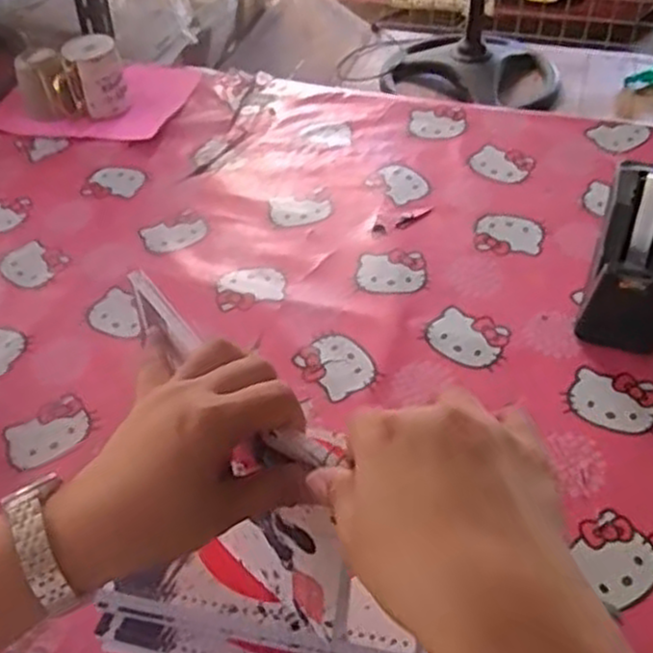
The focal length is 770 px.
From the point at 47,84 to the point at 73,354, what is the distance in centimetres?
49.1

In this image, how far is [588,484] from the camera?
0.672 metres

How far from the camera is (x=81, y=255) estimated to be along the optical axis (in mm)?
907

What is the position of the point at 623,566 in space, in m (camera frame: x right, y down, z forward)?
(0.238, 0.193, 0.620)

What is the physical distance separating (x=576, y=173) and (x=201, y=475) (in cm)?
78.9

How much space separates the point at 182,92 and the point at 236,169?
20.6 centimetres

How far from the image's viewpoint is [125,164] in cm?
103.6

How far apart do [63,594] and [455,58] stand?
64.87 inches

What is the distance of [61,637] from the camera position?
57.9 centimetres

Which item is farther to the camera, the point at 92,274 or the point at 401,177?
the point at 401,177

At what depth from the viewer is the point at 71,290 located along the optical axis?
0.867m

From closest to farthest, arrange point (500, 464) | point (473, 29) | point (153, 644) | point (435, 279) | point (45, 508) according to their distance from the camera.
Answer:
point (500, 464), point (45, 508), point (153, 644), point (435, 279), point (473, 29)

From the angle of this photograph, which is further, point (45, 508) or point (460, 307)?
point (460, 307)

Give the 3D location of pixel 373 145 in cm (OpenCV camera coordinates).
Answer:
(6.3, -24.5, 105.3)

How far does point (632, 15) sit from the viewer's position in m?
1.843

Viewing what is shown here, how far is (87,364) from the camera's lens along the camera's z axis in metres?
0.789

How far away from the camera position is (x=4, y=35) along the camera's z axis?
4.285 feet

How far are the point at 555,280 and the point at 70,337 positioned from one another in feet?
1.739

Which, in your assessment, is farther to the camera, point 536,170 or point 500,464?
point 536,170

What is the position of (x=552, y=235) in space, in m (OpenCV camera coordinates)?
(0.263, -0.106, 0.908)

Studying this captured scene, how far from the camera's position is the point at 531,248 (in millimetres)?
897

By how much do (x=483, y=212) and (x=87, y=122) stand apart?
0.577m

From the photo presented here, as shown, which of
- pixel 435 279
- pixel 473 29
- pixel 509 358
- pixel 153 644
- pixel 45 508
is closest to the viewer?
pixel 45 508
